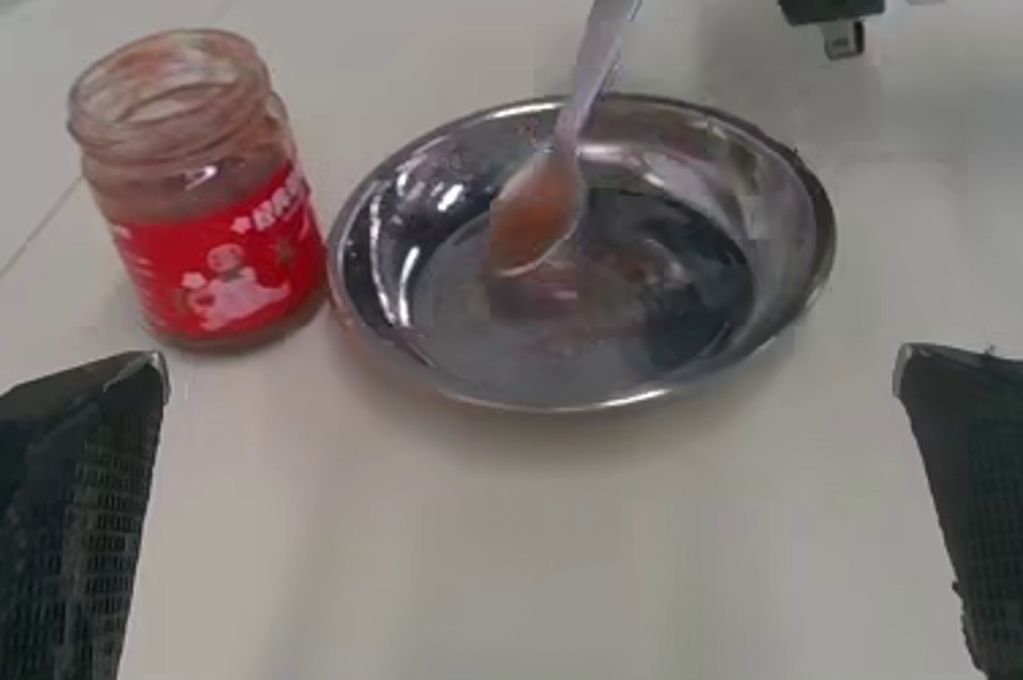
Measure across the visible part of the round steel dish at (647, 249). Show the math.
Actual span ≈ 13.6 cm
Endpoints: (329, 272), (834, 237)
Span in the image = √((834 - 329)² + (272 - 237)²) = 506 px
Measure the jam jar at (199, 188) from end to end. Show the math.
Actual span ≈ 9.0 cm
Endpoints: (149, 37), (252, 344)
Span in the image = √((252 - 149)² + (344 - 37)²) = 324 px
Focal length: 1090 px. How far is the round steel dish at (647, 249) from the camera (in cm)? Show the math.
Distance = focal length · actual span / span in the image = 1090 · 13.6 / 506 = 29.3 cm
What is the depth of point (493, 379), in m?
0.287
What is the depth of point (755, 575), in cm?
23.8
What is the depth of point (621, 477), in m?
0.264
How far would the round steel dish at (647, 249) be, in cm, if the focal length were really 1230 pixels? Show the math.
Distance = focal length · actual span / span in the image = 1230 · 13.6 / 506 = 33.1 cm
